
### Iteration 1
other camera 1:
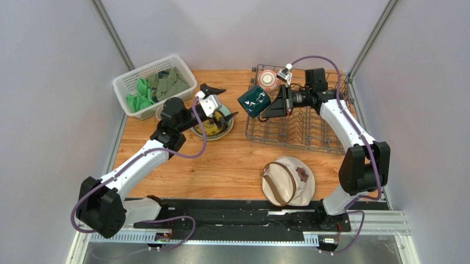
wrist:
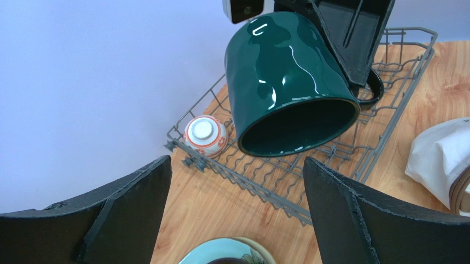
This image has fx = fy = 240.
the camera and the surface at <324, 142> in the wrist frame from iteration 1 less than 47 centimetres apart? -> yes
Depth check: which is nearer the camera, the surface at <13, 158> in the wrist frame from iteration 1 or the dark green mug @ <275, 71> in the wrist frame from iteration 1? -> Closer: the dark green mug @ <275, 71> in the wrist frame from iteration 1

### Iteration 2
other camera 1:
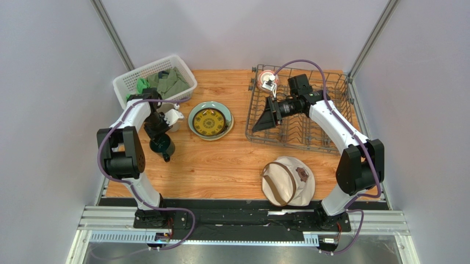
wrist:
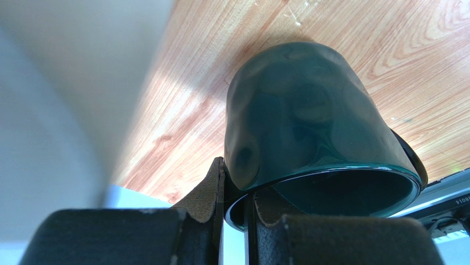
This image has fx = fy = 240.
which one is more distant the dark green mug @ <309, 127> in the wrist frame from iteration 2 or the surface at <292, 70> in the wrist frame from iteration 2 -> The surface at <292, 70> in the wrist frame from iteration 2 is further away.
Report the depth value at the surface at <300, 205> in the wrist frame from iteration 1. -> Estimated at 42.8 centimetres.
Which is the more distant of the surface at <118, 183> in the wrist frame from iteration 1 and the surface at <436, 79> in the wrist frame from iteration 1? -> It would be the surface at <436, 79> in the wrist frame from iteration 1.
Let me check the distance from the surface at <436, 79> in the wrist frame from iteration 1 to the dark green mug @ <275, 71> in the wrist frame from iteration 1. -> Around 51.9 centimetres.
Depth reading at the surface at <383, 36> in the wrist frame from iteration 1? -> Roughly 58.0 centimetres.
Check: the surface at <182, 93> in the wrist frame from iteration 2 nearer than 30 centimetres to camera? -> yes
